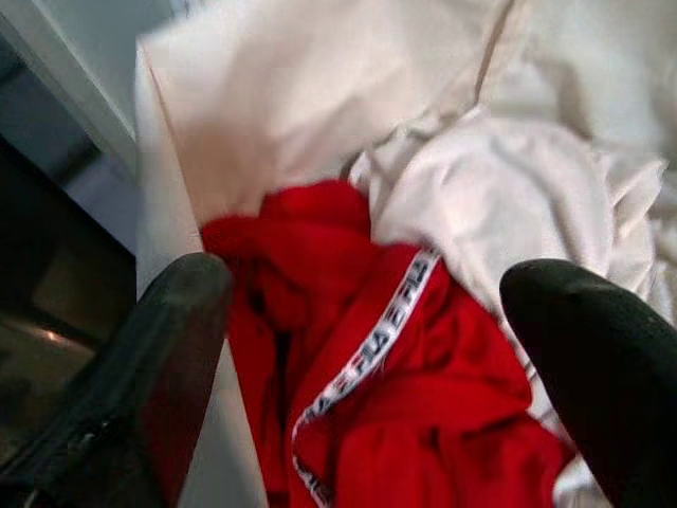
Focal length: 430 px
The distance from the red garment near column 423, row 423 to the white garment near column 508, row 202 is 104 mm.
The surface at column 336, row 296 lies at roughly 182 mm from the camera.
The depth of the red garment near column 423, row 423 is 160 mm.
